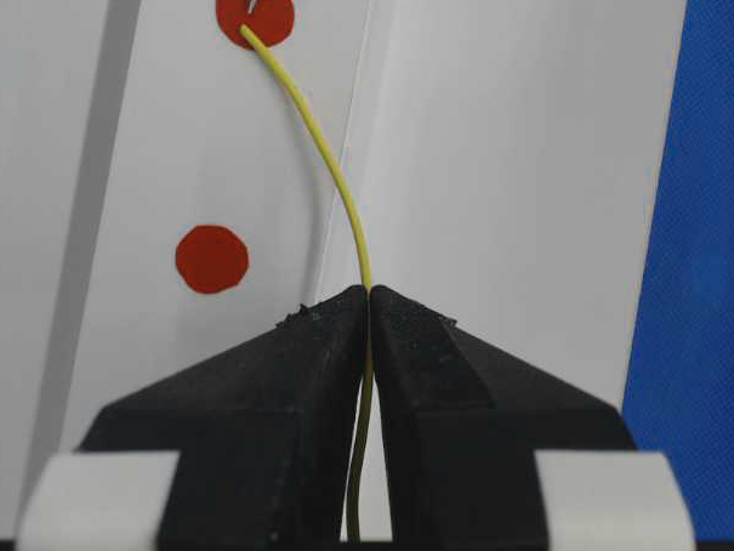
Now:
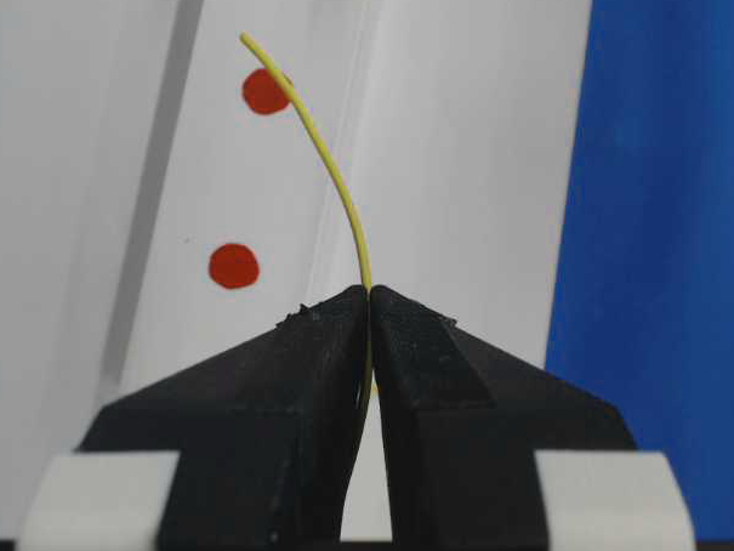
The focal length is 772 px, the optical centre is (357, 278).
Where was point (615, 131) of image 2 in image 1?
[706, 268]
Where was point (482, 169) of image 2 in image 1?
[520, 330]
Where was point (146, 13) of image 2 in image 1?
[44, 110]
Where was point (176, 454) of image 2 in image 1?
on the gripper
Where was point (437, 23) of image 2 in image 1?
[461, 117]
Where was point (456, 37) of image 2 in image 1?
[489, 136]
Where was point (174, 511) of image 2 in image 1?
on the gripper
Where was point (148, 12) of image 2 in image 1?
[47, 108]
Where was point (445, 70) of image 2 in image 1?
[472, 188]
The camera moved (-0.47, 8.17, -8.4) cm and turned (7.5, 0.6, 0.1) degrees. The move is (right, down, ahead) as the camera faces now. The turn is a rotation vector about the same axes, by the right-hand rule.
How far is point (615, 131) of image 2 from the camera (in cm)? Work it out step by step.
In image 1: (706, 268)
Lens distortion: small
Corrected for the turn = (706, 268) rotated by (-7.5, -0.6, -0.1) degrees = (699, 369)
Shift in y = 369 - 131 = 238 px
Pixels from centre = 369 - 278 = 91 px
Depth = (focal length × move down - pixels from centre × move ahead) / shift = (772 × 8.17 - 91 × (-8.4)) / 238 = (6307.24 - (-764.4)) / 238 = 7071.64 / 238 = 29.7 cm
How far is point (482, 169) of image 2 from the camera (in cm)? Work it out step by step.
In image 1: (520, 330)
Lens distortion: small
Corrected for the turn = (520, 330) rotated by (-7.5, -0.6, -0.1) degrees = (515, 432)
Shift in y = 432 - 169 = 263 px
Pixels from centre = 432 - 278 = 154 px
Depth = (focal length × move down - pixels from centre × move ahead) / shift = (772 × 8.17 - 154 × (-8.4)) / 263 = (6307.24 - (-1293.6)) / 263 = 7600.84 / 263 = 28.9 cm
